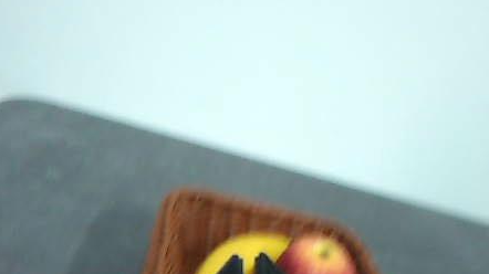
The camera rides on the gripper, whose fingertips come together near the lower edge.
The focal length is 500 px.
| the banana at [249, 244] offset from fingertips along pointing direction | 27 cm |
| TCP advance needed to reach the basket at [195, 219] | 30 cm |
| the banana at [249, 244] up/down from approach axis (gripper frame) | down: 16 cm |
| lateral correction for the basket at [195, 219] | left |
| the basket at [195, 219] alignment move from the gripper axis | left: 5 cm / down: 15 cm |
